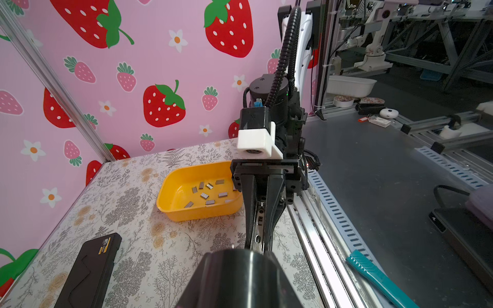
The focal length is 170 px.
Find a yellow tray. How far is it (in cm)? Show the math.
Position in the image: (175, 196)
Endpoints: (194, 165), (201, 218)
Apparent span = √((201 - 194)² + (218 - 165)²) = 53 px
Physical span ≈ 17.0 cm
Distance = focal length · physical span / apparent span = 170 · 17.0 / 53 = 54.5 cm
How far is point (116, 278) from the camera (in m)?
0.406
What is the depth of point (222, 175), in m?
0.584
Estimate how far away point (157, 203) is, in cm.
46.7
